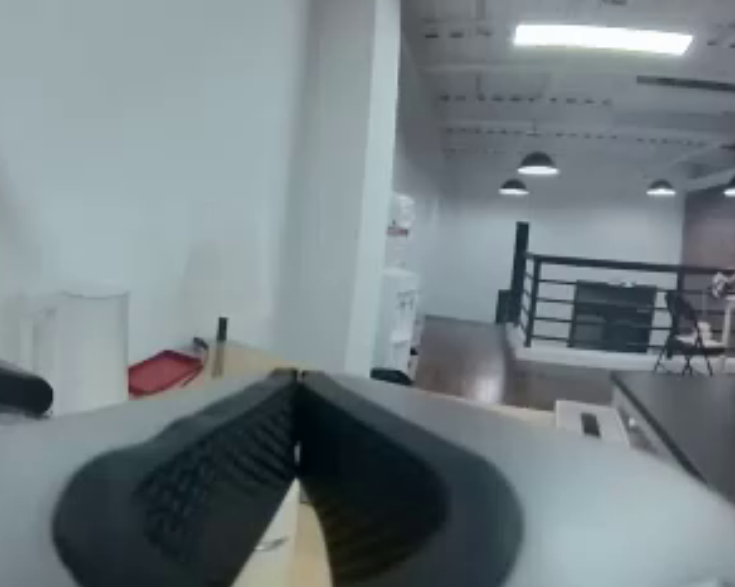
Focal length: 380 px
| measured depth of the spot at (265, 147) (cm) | 107.6 |
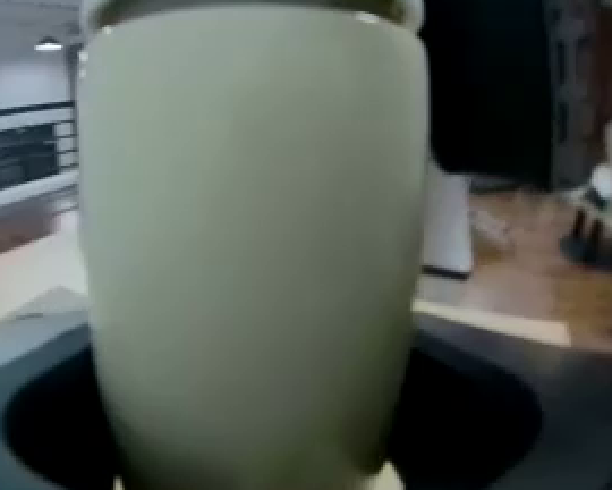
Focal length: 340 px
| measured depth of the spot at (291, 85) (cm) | 4.1 |
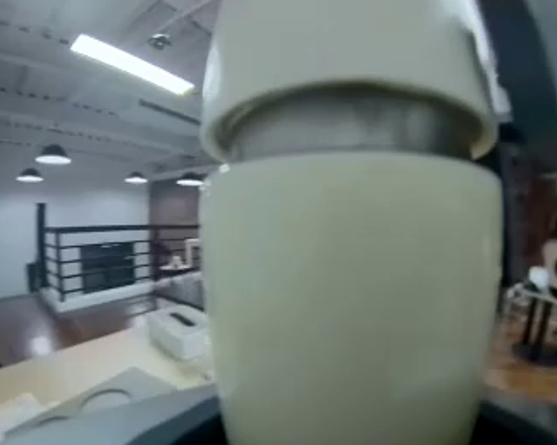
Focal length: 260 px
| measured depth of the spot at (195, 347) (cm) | 55.1 |
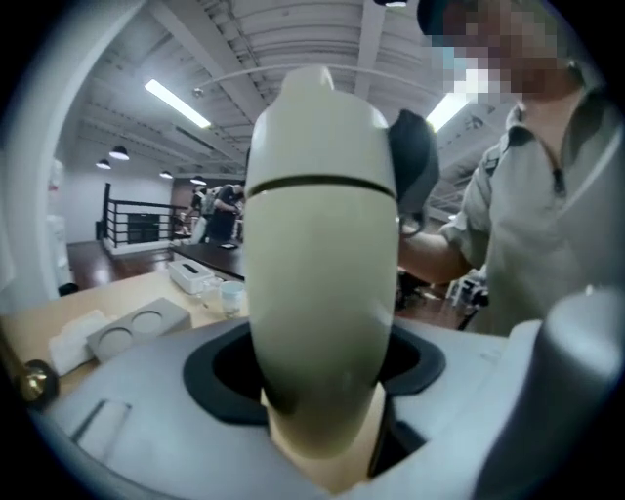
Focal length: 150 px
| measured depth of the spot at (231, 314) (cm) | 37.4 |
